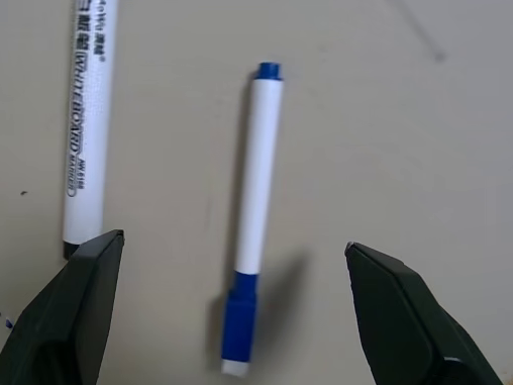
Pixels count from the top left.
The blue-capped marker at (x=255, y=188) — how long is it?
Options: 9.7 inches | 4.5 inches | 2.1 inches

4.5 inches

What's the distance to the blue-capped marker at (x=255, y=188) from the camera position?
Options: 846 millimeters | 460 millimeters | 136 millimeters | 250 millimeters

136 millimeters

